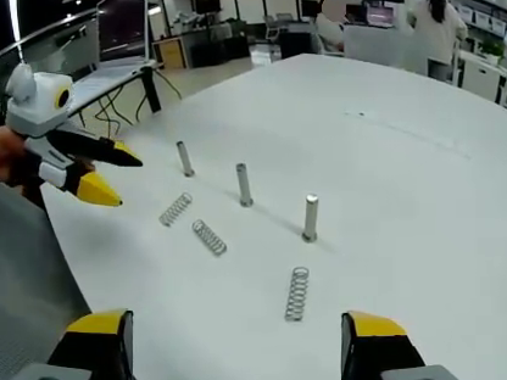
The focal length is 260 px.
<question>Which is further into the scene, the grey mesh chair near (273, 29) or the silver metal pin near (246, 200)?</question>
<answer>The grey mesh chair</answer>
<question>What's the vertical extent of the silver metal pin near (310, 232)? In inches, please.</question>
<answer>2 in</answer>
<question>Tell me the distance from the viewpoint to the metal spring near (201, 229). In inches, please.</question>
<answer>12 in</answer>
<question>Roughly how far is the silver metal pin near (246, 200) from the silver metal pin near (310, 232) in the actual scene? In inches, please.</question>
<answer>4 in</answer>
